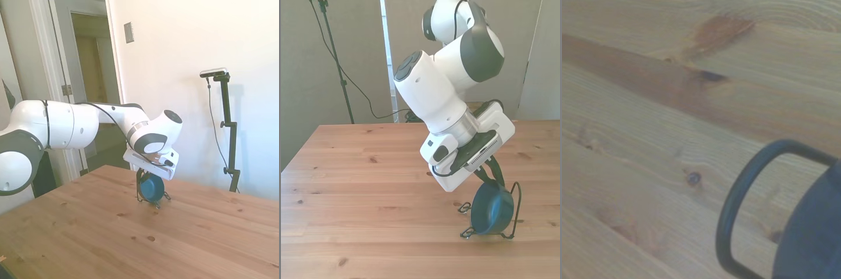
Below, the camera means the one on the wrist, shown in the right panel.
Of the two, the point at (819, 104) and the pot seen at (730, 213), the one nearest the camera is the pot seen at (730, 213).
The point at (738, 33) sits 32.6 centimetres from the camera.
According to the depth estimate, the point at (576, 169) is 36.9 centimetres from the camera.
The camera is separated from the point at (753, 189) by 27.7 centimetres.
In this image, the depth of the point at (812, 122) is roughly 27.1 centimetres.
